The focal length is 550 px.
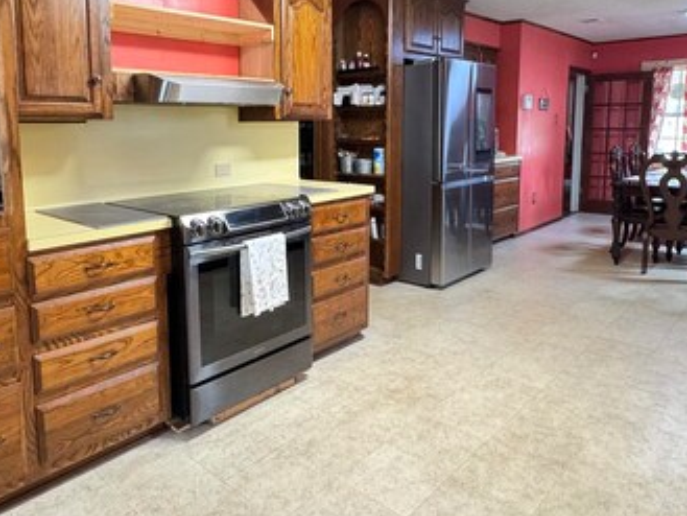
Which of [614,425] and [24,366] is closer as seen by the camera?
[24,366]

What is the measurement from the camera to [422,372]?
10.1ft

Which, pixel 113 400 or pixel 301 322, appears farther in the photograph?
pixel 301 322

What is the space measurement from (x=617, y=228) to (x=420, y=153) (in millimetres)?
2251

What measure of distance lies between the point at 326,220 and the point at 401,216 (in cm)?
165

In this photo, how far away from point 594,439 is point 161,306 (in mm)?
1908

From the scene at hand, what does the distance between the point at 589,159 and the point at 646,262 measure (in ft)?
11.8

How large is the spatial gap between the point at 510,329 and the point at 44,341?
279 centimetres

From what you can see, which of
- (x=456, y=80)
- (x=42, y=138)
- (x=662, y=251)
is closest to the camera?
(x=42, y=138)

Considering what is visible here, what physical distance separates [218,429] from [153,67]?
1801mm

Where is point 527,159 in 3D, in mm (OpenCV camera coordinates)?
(2150, -1212, 6563)

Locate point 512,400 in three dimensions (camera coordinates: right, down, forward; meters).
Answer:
(0.80, 0.66, 2.83)

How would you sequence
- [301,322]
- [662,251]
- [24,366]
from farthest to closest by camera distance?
[662,251] → [301,322] → [24,366]

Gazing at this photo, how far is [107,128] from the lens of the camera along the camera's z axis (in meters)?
2.59

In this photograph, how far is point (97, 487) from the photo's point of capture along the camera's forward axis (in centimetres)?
211

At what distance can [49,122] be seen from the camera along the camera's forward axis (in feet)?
7.56

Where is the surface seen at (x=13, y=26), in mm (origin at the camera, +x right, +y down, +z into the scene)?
(-1124, -790, 1692)

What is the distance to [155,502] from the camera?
6.73ft

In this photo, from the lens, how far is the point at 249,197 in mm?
2724

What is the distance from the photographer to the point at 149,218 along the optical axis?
2.24 metres

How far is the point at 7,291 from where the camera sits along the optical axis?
5.91 ft

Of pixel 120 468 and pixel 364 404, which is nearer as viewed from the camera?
pixel 120 468

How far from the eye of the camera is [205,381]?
95.1 inches
